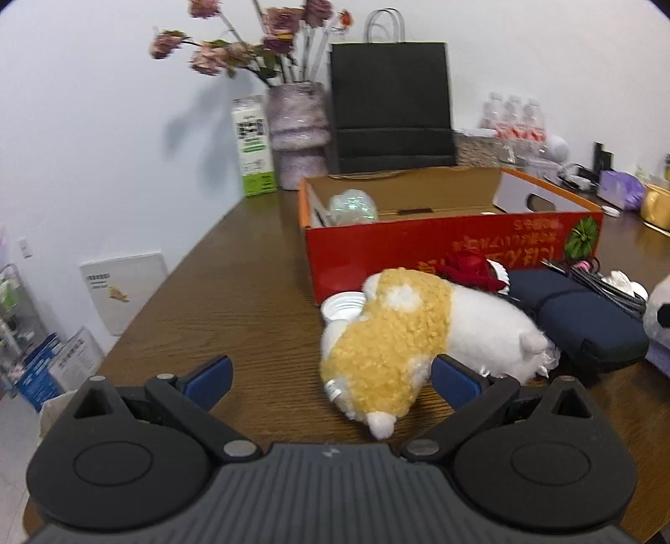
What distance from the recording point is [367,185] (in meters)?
0.444

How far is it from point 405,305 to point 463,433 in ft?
0.354

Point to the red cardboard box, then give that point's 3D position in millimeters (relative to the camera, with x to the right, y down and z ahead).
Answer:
(418, 247), at (70, -26, 245)

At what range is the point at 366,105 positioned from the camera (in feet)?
1.926

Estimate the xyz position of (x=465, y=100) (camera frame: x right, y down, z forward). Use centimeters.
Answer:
(34.0, -45.9, 65.4)

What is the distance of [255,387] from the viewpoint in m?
0.198

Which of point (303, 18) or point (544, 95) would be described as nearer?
point (303, 18)

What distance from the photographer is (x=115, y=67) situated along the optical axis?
592 millimetres

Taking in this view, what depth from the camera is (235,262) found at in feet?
1.233

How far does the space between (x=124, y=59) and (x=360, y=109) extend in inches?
28.39

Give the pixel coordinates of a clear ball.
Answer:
(351, 205)

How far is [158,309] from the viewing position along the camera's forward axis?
0.296 m

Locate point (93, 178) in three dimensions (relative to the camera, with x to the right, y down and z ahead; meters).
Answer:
(-0.779, -0.333, 0.759)

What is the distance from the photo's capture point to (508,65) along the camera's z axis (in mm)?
585

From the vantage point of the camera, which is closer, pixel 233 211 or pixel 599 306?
pixel 599 306

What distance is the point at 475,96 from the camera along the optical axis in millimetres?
645

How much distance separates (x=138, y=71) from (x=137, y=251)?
57.6 centimetres

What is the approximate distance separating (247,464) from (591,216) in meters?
0.366

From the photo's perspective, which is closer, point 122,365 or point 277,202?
point 122,365
